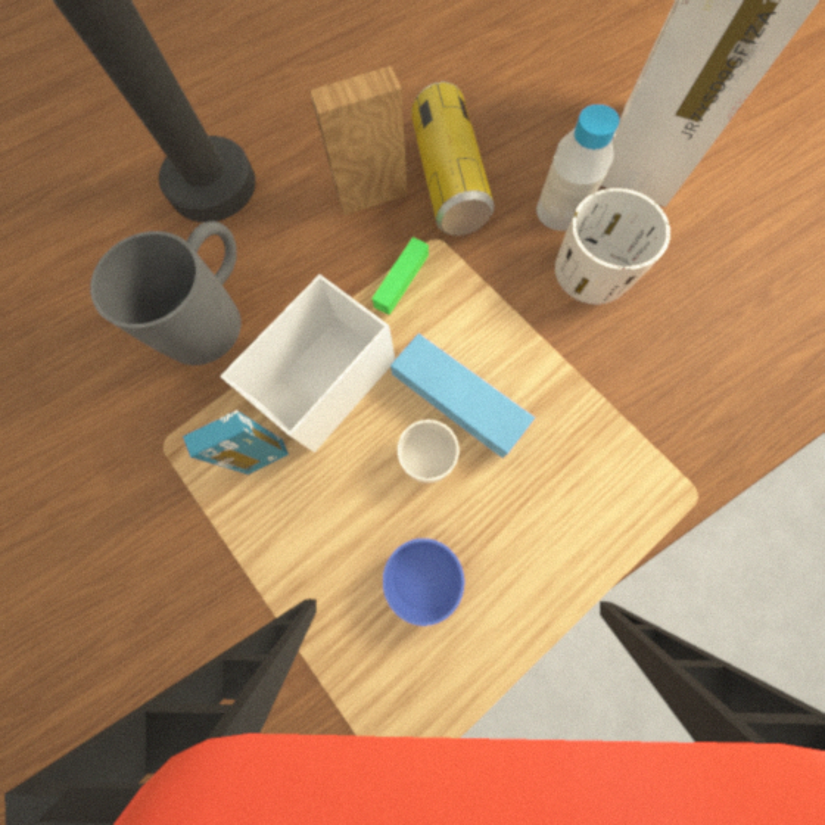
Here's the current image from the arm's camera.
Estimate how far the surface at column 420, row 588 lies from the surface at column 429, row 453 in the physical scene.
0.11 m.
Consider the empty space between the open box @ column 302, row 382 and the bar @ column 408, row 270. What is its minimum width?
0.03 m.
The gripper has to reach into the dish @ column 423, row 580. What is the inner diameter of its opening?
0.06 m.
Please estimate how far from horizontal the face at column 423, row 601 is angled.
1 degree.
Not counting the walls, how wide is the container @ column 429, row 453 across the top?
0.04 m.
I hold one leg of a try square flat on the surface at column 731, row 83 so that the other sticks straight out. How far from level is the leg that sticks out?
0 degrees.
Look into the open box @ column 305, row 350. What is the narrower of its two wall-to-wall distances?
0.07 m.
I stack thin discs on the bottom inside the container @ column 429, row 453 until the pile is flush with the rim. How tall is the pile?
0.02 m.
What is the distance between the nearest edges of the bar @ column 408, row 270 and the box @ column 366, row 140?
0.06 m.
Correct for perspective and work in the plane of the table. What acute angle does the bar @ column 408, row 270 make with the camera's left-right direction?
60 degrees.
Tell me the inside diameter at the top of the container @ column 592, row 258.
0.07 m.
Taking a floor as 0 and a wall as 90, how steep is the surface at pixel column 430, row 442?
0 degrees.
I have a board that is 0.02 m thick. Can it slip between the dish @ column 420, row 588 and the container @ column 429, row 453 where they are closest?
Yes.
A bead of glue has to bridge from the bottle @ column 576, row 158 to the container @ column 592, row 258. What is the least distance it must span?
0.01 m.
